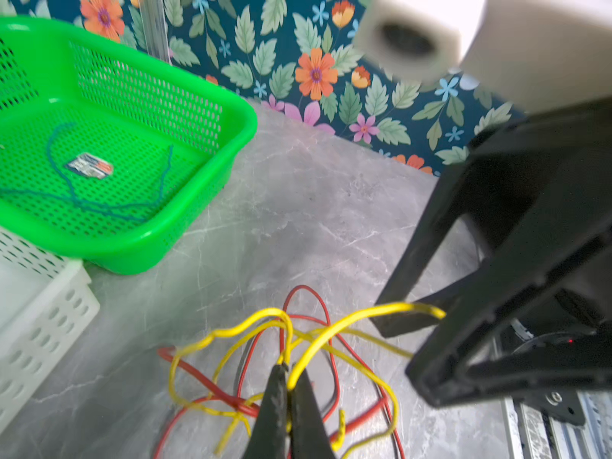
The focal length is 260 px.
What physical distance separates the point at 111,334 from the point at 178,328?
2.23 inches

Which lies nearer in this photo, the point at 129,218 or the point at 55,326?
the point at 55,326

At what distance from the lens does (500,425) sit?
27.1 centimetres

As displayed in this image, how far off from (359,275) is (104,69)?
1.504ft

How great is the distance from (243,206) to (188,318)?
0.529ft

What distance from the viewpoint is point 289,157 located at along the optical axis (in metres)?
0.459

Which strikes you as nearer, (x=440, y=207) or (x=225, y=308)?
(x=440, y=207)

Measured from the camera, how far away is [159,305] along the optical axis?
9.93 inches

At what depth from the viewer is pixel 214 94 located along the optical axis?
1.112ft

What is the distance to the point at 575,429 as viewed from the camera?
0.931 feet

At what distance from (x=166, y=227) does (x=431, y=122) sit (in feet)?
1.746

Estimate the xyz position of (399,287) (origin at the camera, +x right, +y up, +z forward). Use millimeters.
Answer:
(41, -24, 115)

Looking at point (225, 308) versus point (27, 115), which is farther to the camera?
point (27, 115)

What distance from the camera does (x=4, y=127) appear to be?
33.2 cm

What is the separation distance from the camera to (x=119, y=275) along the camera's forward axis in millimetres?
259

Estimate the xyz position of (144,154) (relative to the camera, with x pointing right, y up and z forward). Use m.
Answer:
(-0.242, 0.105, 0.371)

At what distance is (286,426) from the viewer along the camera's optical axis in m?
0.067

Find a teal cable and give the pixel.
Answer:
(162, 182)

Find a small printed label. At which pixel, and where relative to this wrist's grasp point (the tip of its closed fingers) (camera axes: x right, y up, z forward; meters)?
(90, 165), offset (-0.286, 0.132, 0.236)
